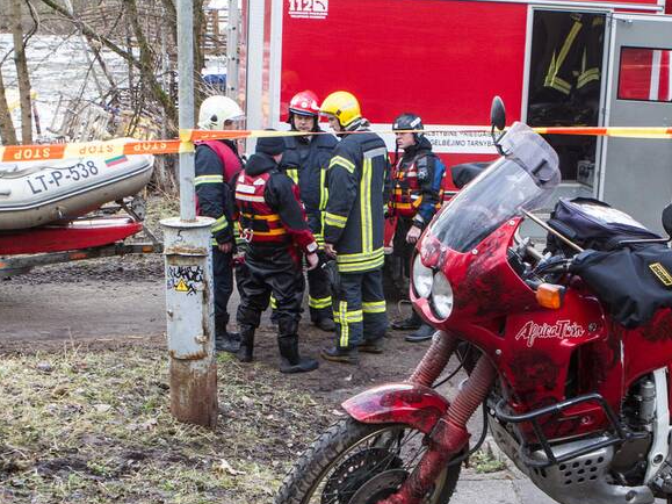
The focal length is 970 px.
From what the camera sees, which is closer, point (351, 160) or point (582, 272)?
point (582, 272)

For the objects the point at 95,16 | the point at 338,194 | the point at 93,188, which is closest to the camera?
the point at 338,194

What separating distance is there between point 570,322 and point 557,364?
15cm

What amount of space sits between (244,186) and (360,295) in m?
1.22

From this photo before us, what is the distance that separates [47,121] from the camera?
64.7 ft

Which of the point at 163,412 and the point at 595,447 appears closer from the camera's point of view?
the point at 595,447

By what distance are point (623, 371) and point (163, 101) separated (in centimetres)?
984

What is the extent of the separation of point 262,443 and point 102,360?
1.53m

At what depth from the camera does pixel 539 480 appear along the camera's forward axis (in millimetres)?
3631

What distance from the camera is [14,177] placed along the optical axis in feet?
25.3

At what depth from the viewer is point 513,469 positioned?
4.91m

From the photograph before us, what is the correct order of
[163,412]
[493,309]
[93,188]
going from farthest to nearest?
[93,188]
[163,412]
[493,309]

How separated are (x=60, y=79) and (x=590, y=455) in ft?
48.5

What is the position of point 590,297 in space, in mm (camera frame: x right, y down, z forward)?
(892, 160, 3442)

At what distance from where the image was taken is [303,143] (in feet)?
23.0

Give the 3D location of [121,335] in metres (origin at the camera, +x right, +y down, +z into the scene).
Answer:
(-1.61, 0.62, 7.30)

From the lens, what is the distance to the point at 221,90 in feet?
46.1

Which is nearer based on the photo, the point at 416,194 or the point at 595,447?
the point at 595,447

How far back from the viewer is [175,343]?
4.87 m

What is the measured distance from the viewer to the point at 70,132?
13.7 m

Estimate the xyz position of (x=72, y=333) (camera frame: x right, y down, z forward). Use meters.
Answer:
(-1.99, 0.61, 7.35)

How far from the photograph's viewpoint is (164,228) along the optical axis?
4.79 m

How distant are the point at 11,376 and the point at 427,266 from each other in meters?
3.07
